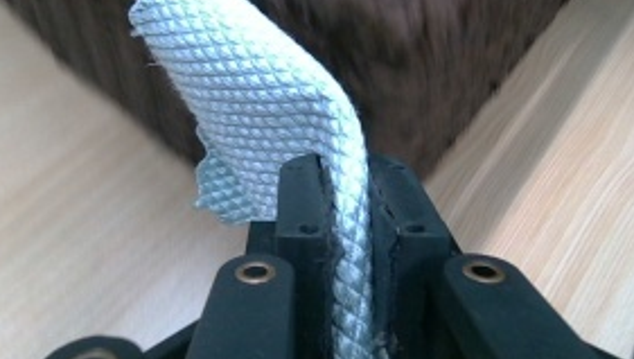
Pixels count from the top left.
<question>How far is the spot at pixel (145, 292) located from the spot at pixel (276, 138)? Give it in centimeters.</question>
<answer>The distance is about 11.2 cm.</answer>
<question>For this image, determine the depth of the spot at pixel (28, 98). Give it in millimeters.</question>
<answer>Roughly 238 mm.</answer>
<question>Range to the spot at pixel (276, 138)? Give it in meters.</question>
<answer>It's 0.111 m away.</answer>
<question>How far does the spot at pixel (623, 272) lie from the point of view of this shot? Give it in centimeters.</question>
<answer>20.9 cm or so.</answer>
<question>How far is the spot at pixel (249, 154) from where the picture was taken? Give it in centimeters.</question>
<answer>About 12.1 cm from the camera.</answer>
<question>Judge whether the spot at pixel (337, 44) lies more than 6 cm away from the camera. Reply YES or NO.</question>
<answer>YES</answer>
